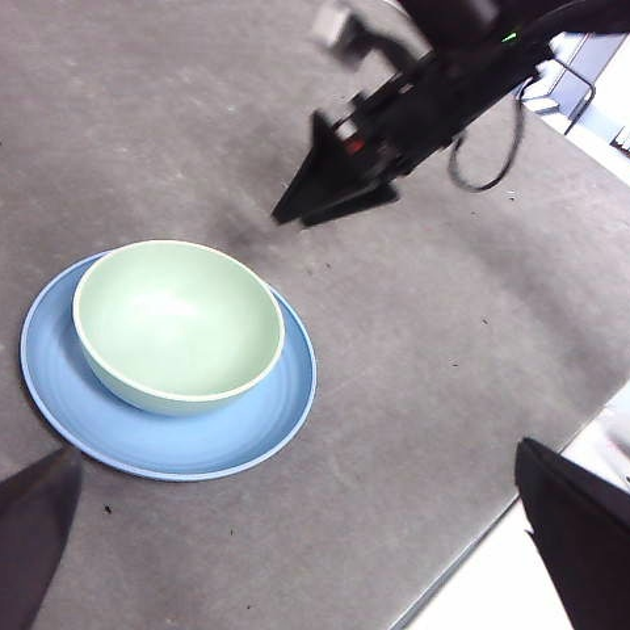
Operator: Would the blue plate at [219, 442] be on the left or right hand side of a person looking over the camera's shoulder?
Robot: left
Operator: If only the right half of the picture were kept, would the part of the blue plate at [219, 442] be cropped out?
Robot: yes
